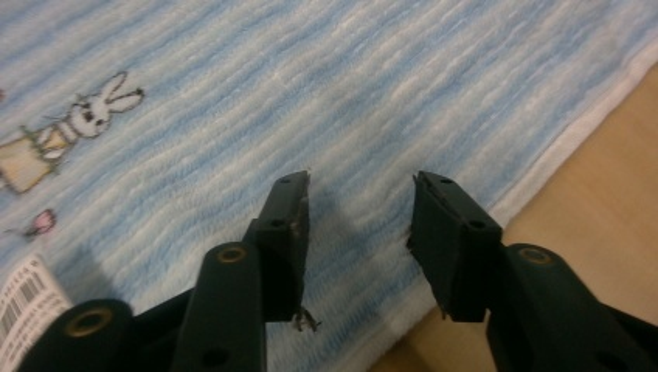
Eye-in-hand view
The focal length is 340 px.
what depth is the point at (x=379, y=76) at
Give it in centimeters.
About 13.3 centimeters.
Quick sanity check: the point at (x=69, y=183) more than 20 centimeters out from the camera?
No.
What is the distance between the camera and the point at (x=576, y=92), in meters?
About 0.128 meters.
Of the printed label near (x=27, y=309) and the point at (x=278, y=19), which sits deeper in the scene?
The point at (x=278, y=19).
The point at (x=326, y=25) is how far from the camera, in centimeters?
About 14.1 centimeters.
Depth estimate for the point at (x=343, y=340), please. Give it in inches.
About 3.8 inches.
